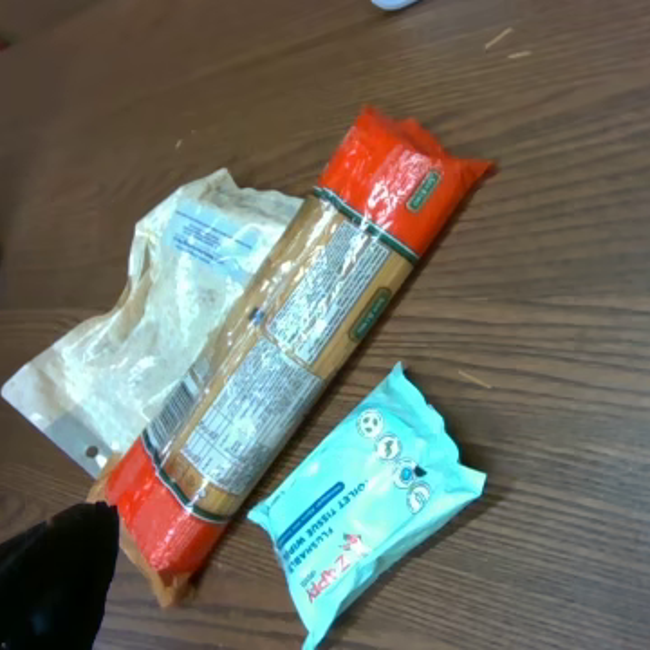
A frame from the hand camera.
If the hand keeps moving straight where it points, how far until the fingertips are level with the mint-green packet? [mm] Roughly is fine.
around 146 millimetres
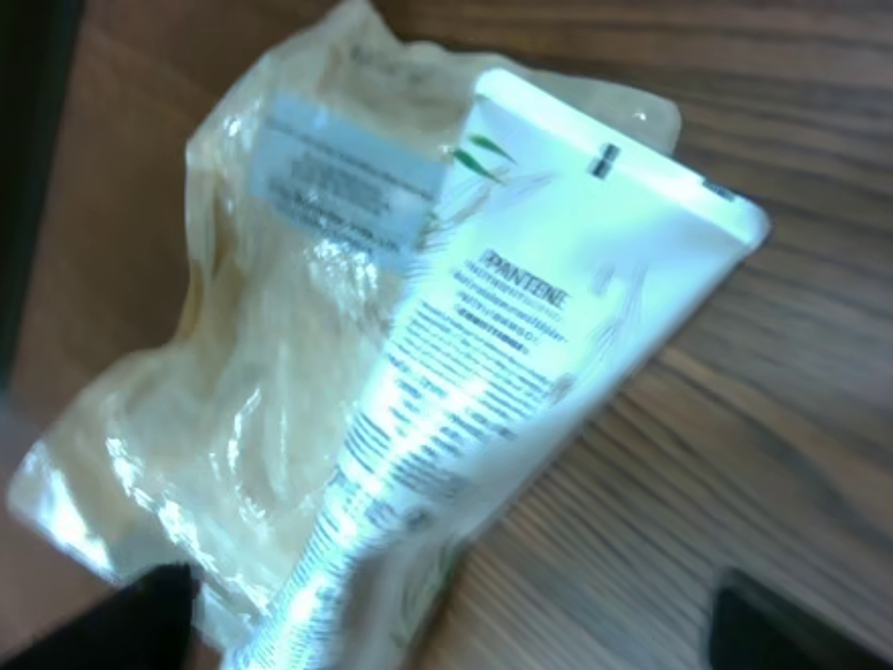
If the hand keeps moving straight where it points, how far until the fingertips are level with the tube? [mm] Roughly is fine.
around 75 millimetres
